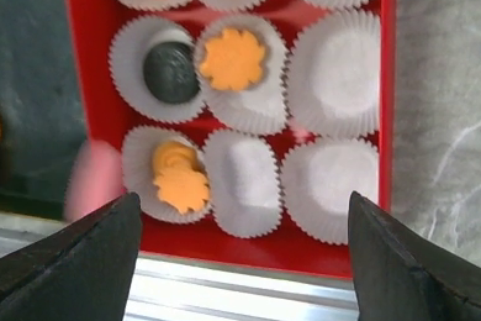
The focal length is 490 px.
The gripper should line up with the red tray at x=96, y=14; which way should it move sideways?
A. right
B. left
B. left
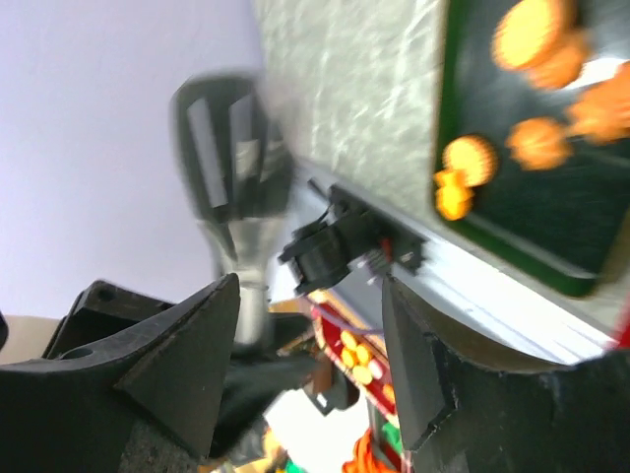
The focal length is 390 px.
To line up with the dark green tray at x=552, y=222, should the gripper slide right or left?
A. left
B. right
B. right
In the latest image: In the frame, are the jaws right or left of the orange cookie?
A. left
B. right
A. left
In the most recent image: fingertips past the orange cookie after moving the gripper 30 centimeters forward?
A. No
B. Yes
B. Yes
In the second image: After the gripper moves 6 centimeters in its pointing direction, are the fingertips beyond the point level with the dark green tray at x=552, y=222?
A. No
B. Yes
A. No
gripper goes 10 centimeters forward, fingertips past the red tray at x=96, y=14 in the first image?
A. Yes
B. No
B. No
